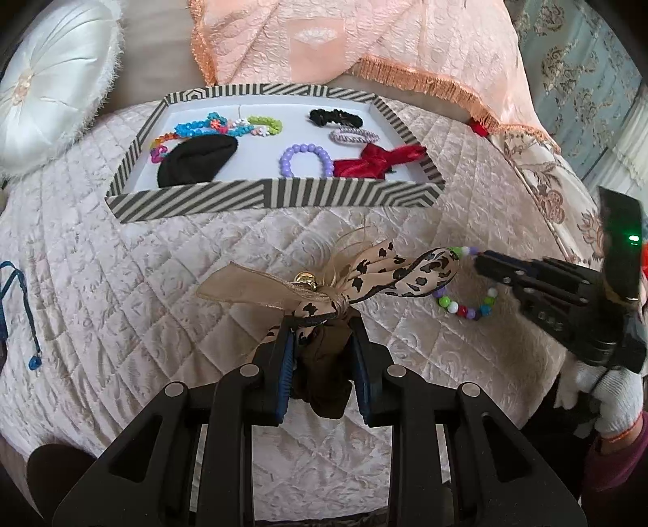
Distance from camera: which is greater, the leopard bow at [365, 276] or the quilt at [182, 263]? The quilt is the more distant one.
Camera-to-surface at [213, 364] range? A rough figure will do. About 6 in from the camera.
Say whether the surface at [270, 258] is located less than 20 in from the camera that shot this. yep
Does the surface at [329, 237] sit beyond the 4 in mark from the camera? yep
